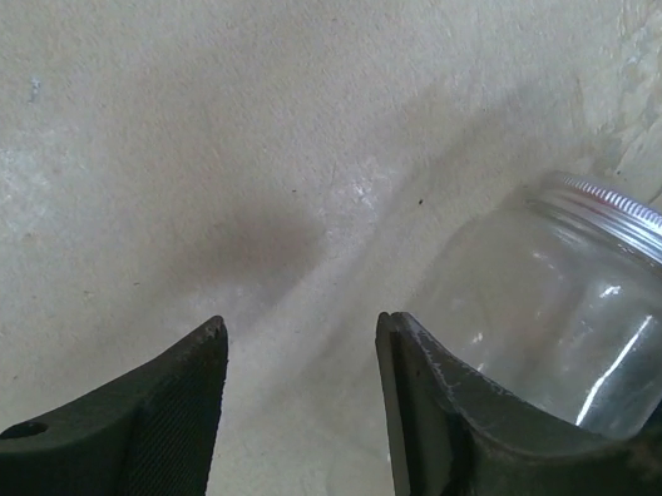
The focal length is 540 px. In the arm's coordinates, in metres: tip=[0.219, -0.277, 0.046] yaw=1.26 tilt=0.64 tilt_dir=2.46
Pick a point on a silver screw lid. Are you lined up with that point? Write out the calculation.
Silver screw lid: at (633, 226)
Where the gripper would land if it went straight down: (287, 276)
Offset right in the picture ≈ 0.123 m
Offset up in the picture ≈ 0.015 m
Picture right, in the arm's axes = (cos(yaw), sin(yaw)) = (cos(1.26), sin(1.26)) = (0.306, 0.952)
Picture up, in the arm's axes = (-sin(yaw), cos(yaw)) = (-0.952, 0.306)
Move = offset right · picture right + offset up · picture up = 0.123 · (0.306, 0.952) + 0.015 · (-0.952, 0.306) = (0.023, 0.122) m
New position = tip + move = (0.219, -0.277) + (0.023, 0.122) = (0.242, -0.155) m
Distance to move = √(0.023² + 0.122²) = 0.124 m
Lined up (within 0.02 m)? 0.124 ≥ 0.02, so no
